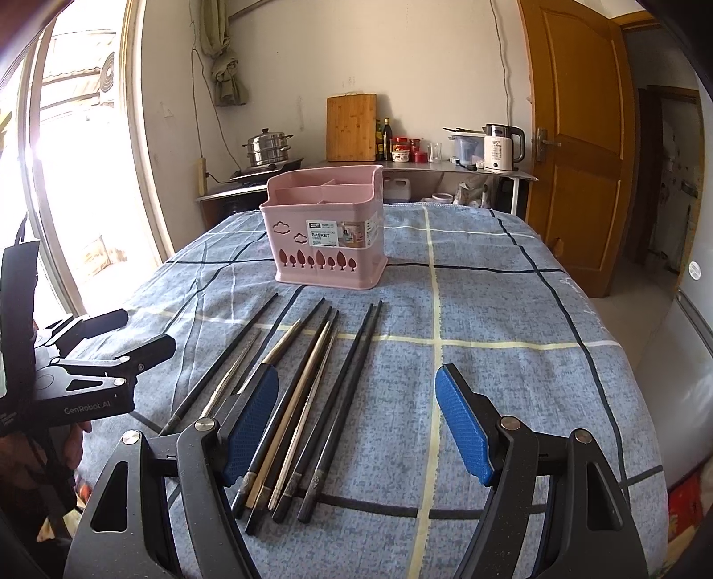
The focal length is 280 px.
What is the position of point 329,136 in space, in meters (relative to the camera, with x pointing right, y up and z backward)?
(-0.152, 0.993, -1.467)

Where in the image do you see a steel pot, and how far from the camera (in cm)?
(268, 147), 130.3 cm

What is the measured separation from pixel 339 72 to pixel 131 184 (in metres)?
1.369

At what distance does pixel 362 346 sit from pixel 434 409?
9.1cm

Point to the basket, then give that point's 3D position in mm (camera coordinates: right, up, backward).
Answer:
(328, 232), at (-31, 78, -313)

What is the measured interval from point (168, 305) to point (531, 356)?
0.467 m

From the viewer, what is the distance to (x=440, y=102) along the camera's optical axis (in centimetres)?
125.3

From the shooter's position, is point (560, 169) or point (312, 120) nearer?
point (560, 169)

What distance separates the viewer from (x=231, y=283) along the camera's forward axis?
38.1cm

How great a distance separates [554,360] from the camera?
0.205 meters

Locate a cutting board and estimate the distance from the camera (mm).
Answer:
(351, 129), 1412 mm

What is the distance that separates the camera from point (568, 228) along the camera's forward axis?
1.168 m

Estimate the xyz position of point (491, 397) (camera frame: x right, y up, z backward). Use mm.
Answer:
(109, -79, -190)

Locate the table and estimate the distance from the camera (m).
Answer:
(513, 356), 0.218 m

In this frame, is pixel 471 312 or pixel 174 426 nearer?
pixel 174 426

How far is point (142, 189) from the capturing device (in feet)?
3.406

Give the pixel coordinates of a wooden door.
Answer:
(579, 134)

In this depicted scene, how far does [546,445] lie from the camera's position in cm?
6.2

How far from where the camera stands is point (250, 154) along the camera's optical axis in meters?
1.339

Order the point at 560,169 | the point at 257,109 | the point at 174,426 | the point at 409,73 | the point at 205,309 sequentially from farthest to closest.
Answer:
the point at 257,109 → the point at 409,73 → the point at 560,169 → the point at 205,309 → the point at 174,426

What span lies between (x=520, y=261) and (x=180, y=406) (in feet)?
1.552

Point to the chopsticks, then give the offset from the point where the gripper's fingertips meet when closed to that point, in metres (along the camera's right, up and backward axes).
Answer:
(308, 401), offset (-0.038, -0.045, -0.075)

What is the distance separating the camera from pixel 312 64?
4.063ft
